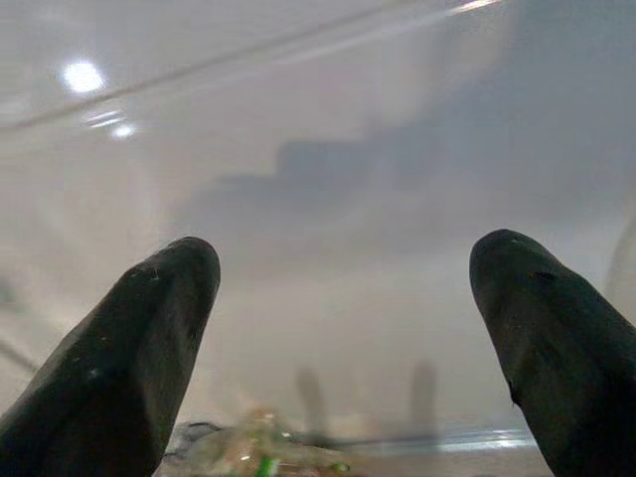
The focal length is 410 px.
Of the surface at <528, 377> and the surface at <313, 139>, the one farther from the camera is the surface at <313, 139>.
From the viewpoint of this photo, the surface at <193, 254> is 8.9 cm away.
Looking at the surface at <347, 118> and the surface at <477, 261>, what sits nearer the lens is the surface at <477, 261>.
